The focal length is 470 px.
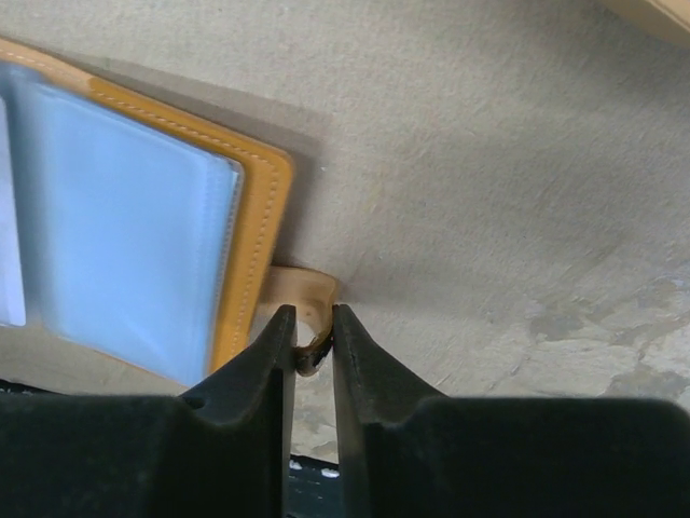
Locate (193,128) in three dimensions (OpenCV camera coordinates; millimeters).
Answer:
(-40, -34, 121)

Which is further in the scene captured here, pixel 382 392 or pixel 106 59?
pixel 106 59

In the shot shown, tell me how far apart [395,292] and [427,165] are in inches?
1.76

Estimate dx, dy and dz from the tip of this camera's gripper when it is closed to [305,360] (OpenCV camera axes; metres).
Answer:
(-0.002, 0.013, -0.010)

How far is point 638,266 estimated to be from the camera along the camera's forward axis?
142 mm

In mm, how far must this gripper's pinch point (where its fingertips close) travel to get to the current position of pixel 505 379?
76

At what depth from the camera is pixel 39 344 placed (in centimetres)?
18.6

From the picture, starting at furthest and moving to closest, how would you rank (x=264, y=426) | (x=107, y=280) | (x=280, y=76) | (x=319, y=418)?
1. (x=319, y=418)
2. (x=107, y=280)
3. (x=280, y=76)
4. (x=264, y=426)

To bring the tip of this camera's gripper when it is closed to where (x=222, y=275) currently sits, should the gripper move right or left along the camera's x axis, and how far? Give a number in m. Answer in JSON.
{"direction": "left", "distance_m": 0.027}

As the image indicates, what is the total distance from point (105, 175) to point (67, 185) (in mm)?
14

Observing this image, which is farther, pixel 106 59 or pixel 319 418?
pixel 319 418

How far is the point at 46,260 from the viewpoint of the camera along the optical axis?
147 mm

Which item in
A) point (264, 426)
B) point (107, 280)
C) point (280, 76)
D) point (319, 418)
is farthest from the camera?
point (319, 418)

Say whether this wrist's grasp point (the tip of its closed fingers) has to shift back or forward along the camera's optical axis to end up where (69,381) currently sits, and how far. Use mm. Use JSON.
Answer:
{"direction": "forward", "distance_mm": 48}

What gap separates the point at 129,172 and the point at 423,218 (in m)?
0.084

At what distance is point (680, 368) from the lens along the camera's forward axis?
0.532 ft

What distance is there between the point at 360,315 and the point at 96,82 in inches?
4.14

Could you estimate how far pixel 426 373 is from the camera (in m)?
0.174

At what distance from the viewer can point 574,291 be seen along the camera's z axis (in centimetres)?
14.9

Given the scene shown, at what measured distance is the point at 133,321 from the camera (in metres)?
0.154

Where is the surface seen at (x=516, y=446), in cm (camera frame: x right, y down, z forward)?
(1.2, 1.3, 3.2)

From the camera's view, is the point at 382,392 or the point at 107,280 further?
the point at 107,280

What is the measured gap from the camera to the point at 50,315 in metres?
0.160

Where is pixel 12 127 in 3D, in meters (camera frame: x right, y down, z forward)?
(-0.091, -0.036, 0.123)

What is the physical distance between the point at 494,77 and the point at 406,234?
1.92 inches

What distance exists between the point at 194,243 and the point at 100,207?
0.099ft

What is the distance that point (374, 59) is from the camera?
0.117m
